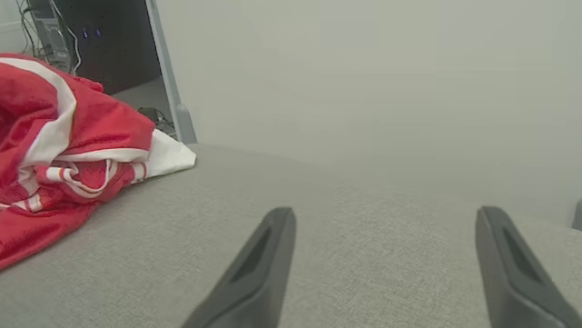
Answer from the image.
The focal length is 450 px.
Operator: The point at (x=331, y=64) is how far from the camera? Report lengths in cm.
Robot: 85.0 centimetres
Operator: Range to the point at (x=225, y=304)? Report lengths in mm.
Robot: 80 millimetres
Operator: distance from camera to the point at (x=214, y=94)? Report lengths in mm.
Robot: 1124 millimetres
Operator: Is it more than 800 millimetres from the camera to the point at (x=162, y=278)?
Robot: no
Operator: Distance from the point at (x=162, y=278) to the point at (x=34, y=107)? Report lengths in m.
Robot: 0.230 metres
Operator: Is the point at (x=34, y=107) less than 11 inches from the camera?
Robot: no
